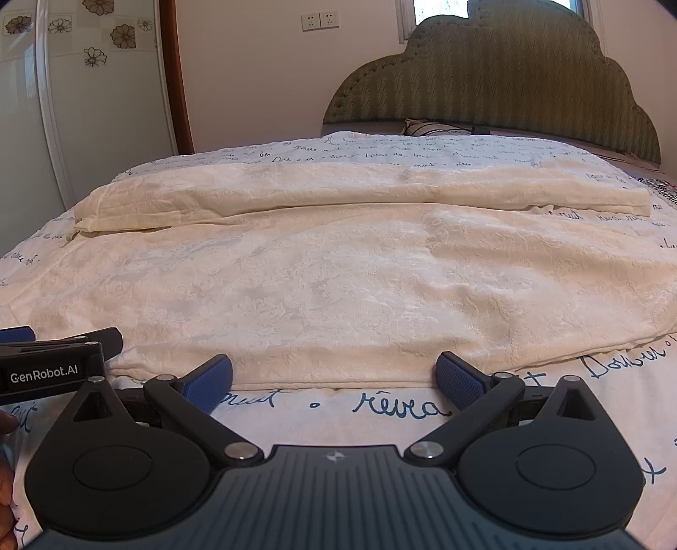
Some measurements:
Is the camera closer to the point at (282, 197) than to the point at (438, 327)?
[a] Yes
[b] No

b

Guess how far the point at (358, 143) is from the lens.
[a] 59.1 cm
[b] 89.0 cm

a

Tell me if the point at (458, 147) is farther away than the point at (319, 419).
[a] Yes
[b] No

a

